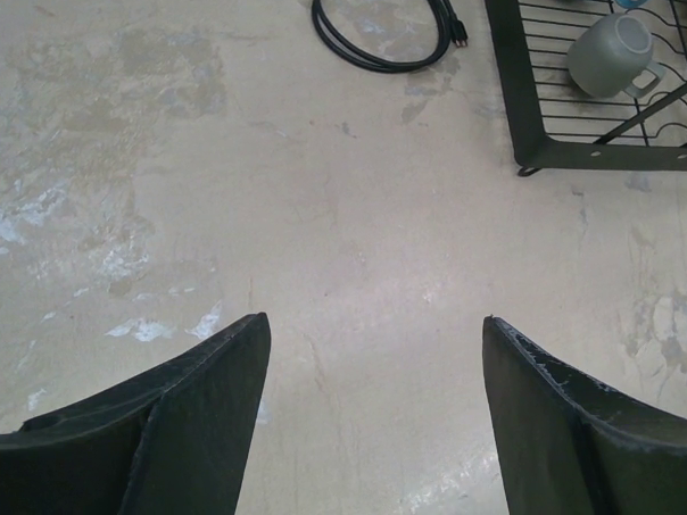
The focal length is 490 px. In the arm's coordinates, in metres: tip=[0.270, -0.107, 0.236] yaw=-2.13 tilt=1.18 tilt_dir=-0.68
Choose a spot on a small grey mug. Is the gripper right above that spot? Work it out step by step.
Small grey mug: at (611, 54)
Spot straight below the gripper: (299, 372)
Error right in the image: about 0.250 m
Error up in the image: about 0.278 m
Image right, in the arm's axes = (cos(yaw), sin(yaw)) = (cos(-2.13), sin(-2.13)) = (-0.531, -0.848)
Image up, in the arm's axes = (-sin(yaw), cos(yaw)) = (0.848, -0.531)
Move = error right * image right + error up * image up = 0.250 * (-0.531, -0.848) + 0.278 * (0.848, -0.531) = (0.103, -0.360) m
New position = tip + move = (0.270, -0.107) + (0.103, -0.360) = (0.373, -0.467) m
Distance to move = sqrt(0.103^2 + (-0.360)^2) = 0.374 m
Lined up (within 0.02 m)? 0.374 >= 0.02, so no
